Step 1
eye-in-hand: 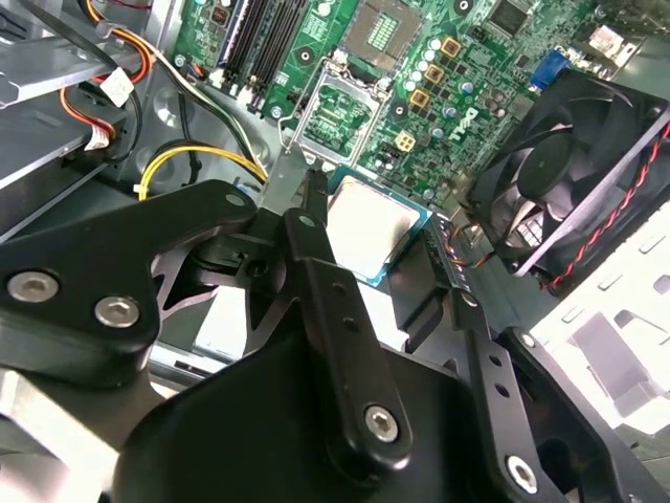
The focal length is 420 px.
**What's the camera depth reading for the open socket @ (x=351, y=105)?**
About 11.6 inches.

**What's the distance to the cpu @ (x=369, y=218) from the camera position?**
About 6.1 inches.

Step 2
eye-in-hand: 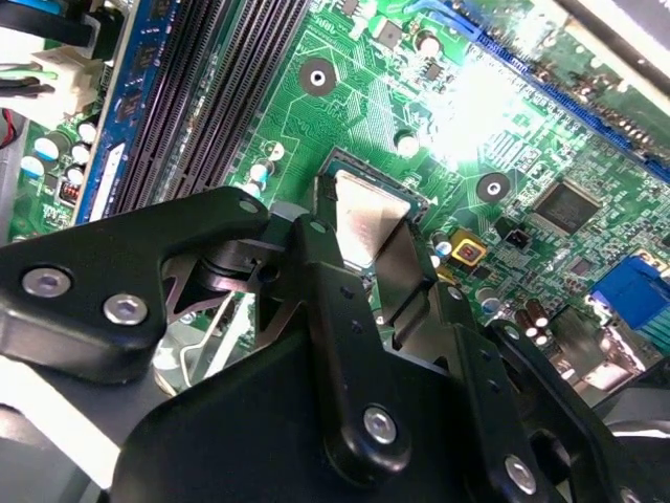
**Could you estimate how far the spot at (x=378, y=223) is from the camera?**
About 6.2 inches.

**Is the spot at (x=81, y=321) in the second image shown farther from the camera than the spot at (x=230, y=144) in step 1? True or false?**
False.

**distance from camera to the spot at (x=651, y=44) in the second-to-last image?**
About 9.0 inches.

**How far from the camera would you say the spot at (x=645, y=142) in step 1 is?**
About 6.3 inches.

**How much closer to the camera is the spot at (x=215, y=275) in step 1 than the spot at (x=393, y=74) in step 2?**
1.0 inches.

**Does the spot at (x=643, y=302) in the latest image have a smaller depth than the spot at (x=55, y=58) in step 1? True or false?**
True.

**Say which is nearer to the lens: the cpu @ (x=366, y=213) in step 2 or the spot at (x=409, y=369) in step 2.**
The spot at (x=409, y=369) in step 2.

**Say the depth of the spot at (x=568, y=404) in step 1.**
About 3.9 inches.

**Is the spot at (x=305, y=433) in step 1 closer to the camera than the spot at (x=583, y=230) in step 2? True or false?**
True.

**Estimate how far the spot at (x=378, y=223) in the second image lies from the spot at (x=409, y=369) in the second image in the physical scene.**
About 3.0 inches.

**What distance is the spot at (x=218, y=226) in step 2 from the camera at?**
About 3.8 inches.

